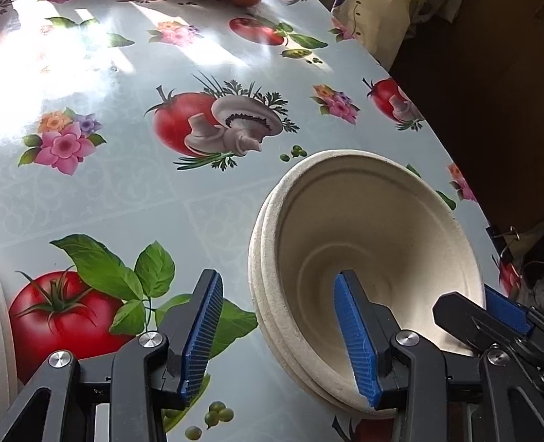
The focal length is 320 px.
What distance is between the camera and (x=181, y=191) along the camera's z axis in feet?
0.603

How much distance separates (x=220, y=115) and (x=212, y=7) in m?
0.210

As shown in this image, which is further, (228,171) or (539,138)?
(539,138)

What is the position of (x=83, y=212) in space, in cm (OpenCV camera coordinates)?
(-10.4, -0.3, 15.2)

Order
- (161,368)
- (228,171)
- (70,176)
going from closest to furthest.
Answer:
(161,368), (70,176), (228,171)

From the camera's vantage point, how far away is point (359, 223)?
176 millimetres

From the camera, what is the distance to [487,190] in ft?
2.660

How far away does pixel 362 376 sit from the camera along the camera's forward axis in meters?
0.078

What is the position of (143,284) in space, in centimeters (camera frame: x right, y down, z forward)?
(-6.5, 3.3, 14.8)

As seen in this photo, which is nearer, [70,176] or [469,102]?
[70,176]

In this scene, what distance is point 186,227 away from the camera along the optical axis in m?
0.174

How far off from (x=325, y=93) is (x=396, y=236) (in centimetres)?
18.6

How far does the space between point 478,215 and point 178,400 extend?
352 millimetres

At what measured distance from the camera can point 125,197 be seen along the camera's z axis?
6.58 inches

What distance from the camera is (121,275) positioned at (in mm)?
146

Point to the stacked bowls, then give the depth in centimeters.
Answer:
(381, 232), 17.8 centimeters

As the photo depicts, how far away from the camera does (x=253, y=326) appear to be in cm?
15.9

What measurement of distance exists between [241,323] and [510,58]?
985mm
